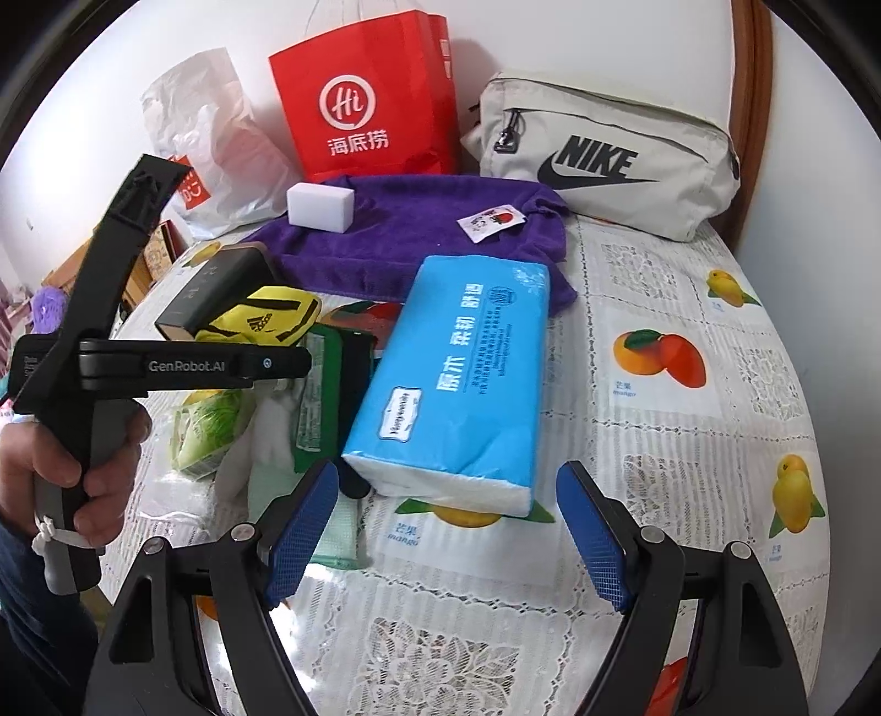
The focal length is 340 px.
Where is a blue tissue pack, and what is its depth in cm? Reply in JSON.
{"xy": [445, 428], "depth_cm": 14.6}
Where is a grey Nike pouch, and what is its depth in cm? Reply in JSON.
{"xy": [647, 165], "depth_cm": 28.2}
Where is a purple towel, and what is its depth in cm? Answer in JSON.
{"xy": [405, 215], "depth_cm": 38.6}
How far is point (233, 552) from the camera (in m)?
0.060
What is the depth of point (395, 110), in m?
0.331
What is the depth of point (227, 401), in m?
0.190
